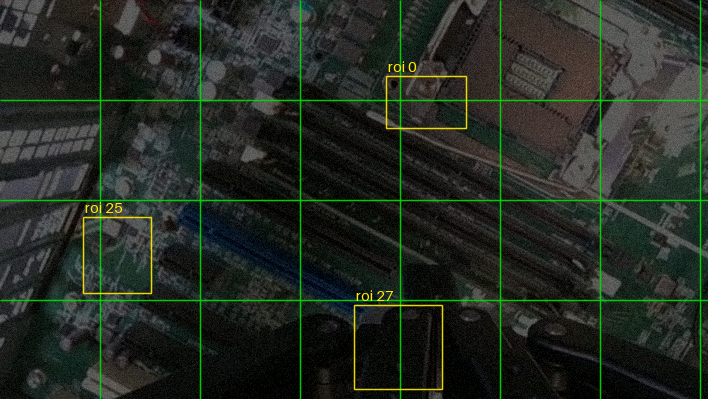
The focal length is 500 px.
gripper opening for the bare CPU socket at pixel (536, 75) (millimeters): 58
